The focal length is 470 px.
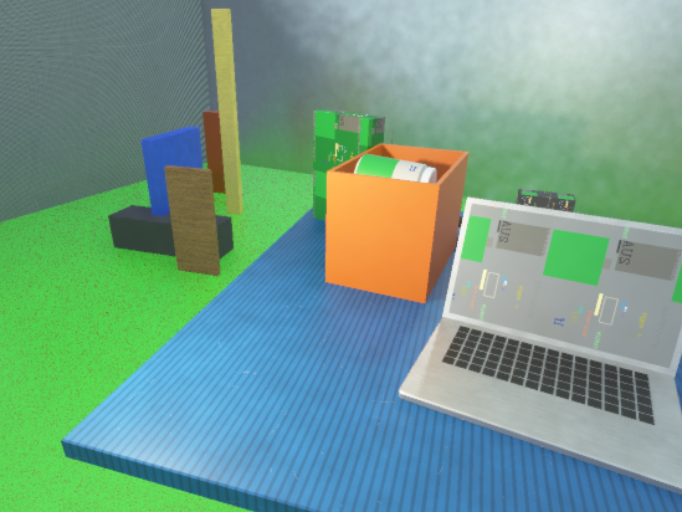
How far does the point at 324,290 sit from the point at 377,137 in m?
0.40

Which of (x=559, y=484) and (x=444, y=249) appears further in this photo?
(x=444, y=249)

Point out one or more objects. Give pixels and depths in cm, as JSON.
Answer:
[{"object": "laptop", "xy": [569, 336], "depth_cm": 72.7}]

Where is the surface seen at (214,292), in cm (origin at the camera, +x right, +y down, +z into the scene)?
(-69.6, 20.1, 257.8)

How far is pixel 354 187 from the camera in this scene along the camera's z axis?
0.84 meters

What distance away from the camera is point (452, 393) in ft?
2.05

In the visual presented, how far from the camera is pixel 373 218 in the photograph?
0.85m

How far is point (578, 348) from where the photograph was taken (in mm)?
723

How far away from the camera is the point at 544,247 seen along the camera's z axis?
736mm

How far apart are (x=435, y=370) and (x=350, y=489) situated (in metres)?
0.23

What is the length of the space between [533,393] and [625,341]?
181 mm

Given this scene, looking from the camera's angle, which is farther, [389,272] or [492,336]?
[389,272]

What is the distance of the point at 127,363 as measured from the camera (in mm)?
1979

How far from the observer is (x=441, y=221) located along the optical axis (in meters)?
0.87

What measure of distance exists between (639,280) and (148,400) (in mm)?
698

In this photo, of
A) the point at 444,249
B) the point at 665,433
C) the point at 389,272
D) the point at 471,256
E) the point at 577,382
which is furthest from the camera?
the point at 444,249

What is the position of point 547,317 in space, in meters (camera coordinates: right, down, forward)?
(0.318, 0.095, 0.738)

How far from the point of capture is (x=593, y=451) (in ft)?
1.77
